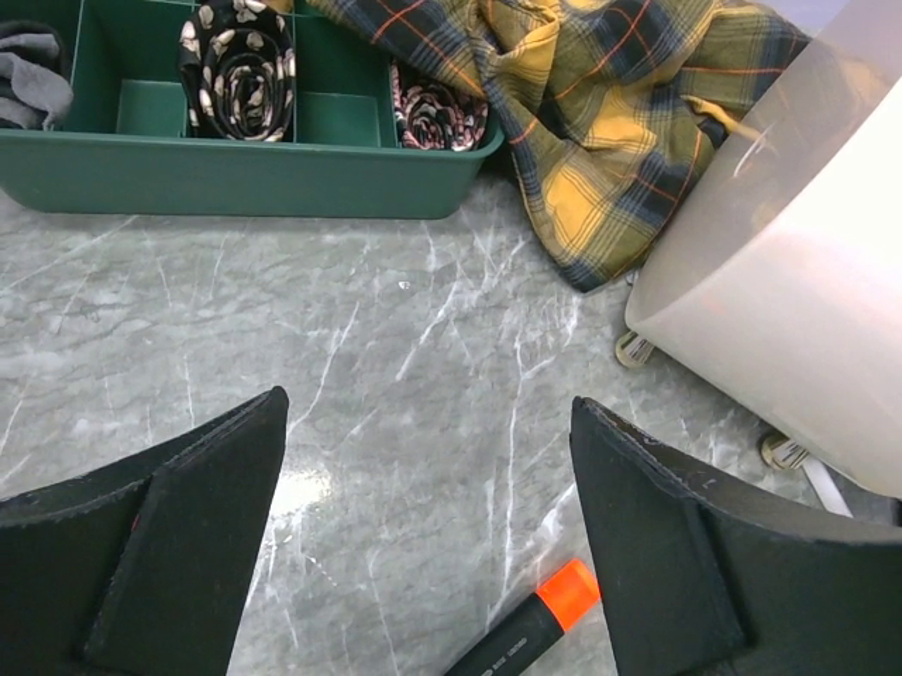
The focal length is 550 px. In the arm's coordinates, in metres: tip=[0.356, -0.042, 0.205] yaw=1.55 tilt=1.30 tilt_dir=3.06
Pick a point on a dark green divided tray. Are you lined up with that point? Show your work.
Dark green divided tray: pixel (120, 158)
Where the gripper would land if lowered vertically: (370, 499)
Offset right in the image ≈ -0.149 m
Offset up in the image ≈ 0.159 m
Image right, in the arm's axes = (cos(yaw), sin(yaw)) = (cos(1.55), sin(1.55)) = (0.021, 1.000)
Image up, in the arm's axes = (-sin(yaw), cos(yaw)) = (-1.000, 0.021)
Move = offset right × image right + offset up × image up = -0.149 × (0.021, 1.000) + 0.159 × (-1.000, 0.021) = (-0.162, -0.146) m
New position = tip + move = (0.356, -0.042) + (-0.162, -0.146) = (0.194, -0.188) m
Distance to move = √((-0.162)² + (-0.146)²) = 0.218 m
Lined up (within 0.02 m)? 0.218 ≥ 0.02, so no
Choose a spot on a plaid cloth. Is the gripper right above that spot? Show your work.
Plaid cloth: pixel (615, 95)
Where the gripper would land if lowered vertically: (370, 499)
Offset right in the image ≈ 0.147 m
Offset up in the image ≈ 0.274 m
Image right, in the arm's axes = (cos(yaw), sin(yaw)) = (cos(1.55), sin(1.55)) = (0.021, 1.000)
Image up, in the arm's axes = (-sin(yaw), cos(yaw)) = (-1.000, 0.021)
Move = offset right × image right + offset up × image up = 0.147 × (0.021, 1.000) + 0.274 × (-1.000, 0.021) = (-0.271, 0.153) m
New position = tip + move = (0.356, -0.042) + (-0.271, 0.153) = (0.085, 0.111) m
Distance to move = √((-0.271)² + 0.153²) = 0.311 m
Lined up (within 0.02 m)? 0.311 ≥ 0.02, so no
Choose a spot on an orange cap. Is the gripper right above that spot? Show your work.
Orange cap: pixel (571, 592)
Where the gripper would land if lowered vertically: (370, 499)
Offset right in the image ≈ 0.116 m
Offset up in the image ≈ -0.049 m
Image right, in the arm's axes = (cos(yaw), sin(yaw)) = (cos(1.55), sin(1.55)) = (0.021, 1.000)
Image up, in the arm's axes = (-sin(yaw), cos(yaw)) = (-1.000, 0.021)
Move = offset right × image right + offset up × image up = 0.116 × (0.021, 1.000) + (-0.049) × (-1.000, 0.021) = (0.051, 0.115) m
New position = tip + move = (0.356, -0.042) + (0.051, 0.115) = (0.407, 0.073) m
Distance to move = √(0.051² + 0.115²) = 0.126 m
Lined up (within 0.02 m)? 0.126 ≥ 0.02, so no
